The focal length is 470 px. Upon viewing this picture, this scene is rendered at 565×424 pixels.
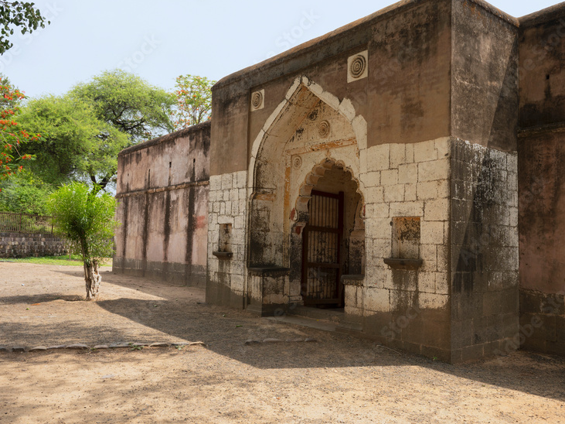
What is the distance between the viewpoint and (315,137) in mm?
8603

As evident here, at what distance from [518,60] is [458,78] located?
1.63 m

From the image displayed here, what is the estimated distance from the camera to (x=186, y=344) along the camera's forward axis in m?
6.32

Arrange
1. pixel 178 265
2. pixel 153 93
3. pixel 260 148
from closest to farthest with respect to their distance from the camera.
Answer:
pixel 260 148 < pixel 178 265 < pixel 153 93

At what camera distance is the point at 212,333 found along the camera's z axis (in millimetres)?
7155

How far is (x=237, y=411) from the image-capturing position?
397 cm

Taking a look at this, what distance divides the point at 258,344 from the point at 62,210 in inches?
222

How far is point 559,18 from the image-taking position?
633cm

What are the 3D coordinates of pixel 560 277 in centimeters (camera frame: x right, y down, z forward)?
(378, 89, 610)

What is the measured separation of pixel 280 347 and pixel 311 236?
3736mm

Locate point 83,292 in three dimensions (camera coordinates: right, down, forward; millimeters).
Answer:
(-4484, 1831, 11057)

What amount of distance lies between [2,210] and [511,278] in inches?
926

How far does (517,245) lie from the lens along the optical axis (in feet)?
21.4

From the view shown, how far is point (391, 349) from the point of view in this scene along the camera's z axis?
242 inches

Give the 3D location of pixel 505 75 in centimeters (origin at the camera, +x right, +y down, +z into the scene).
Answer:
(322, -197, 653)

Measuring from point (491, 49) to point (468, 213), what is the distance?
2398mm

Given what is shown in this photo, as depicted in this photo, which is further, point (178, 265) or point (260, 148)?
point (178, 265)

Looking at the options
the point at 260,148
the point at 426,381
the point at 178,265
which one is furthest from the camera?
the point at 178,265

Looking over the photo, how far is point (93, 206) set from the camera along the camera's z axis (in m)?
10.0

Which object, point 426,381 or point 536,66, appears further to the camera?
point 536,66

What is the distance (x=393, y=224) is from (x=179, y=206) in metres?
9.18

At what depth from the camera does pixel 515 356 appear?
6.13 m

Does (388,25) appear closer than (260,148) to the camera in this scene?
Yes
